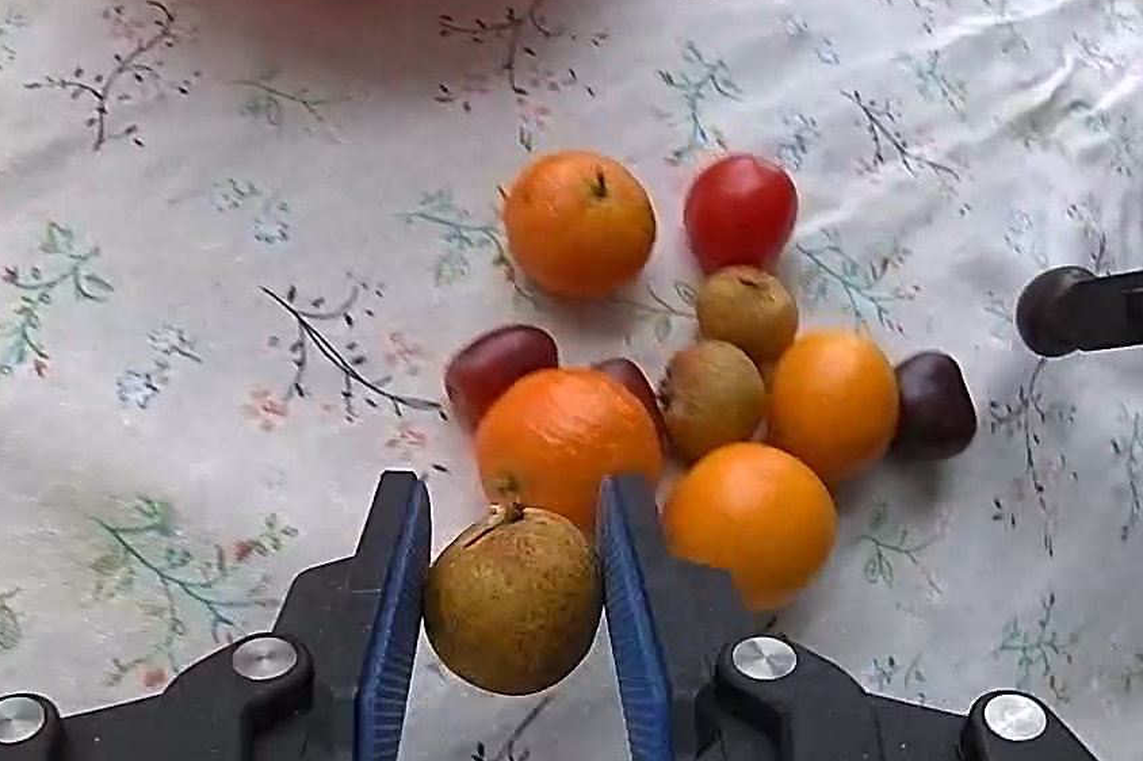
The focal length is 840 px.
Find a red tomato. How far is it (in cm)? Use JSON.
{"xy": [742, 205], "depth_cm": 21.4}
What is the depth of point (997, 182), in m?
0.277
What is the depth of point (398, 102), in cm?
23.5
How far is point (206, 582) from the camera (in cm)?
16.4
